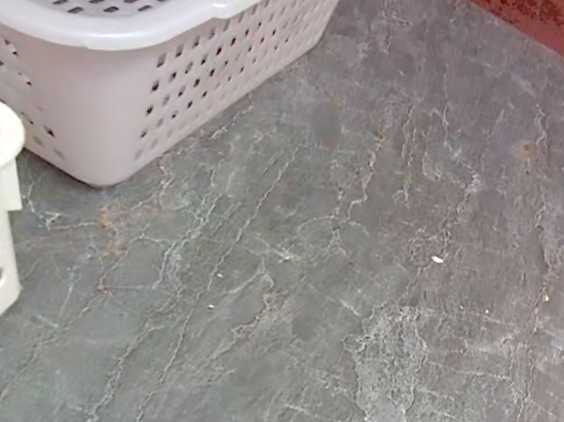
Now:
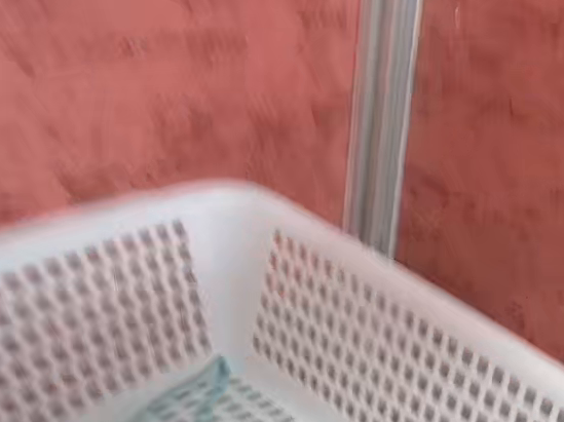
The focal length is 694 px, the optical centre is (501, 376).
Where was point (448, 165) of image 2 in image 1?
out of view
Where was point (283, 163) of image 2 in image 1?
out of view
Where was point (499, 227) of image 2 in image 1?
out of view
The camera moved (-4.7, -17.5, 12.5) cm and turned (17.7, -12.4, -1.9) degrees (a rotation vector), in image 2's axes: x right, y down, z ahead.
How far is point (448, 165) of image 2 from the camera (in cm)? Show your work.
Same point in image 1: out of view, so can't triangulate
Depth ≈ 58.2 cm
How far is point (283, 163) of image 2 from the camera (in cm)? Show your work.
Same point in image 1: out of view, so can't triangulate
Depth ≈ 52.0 cm
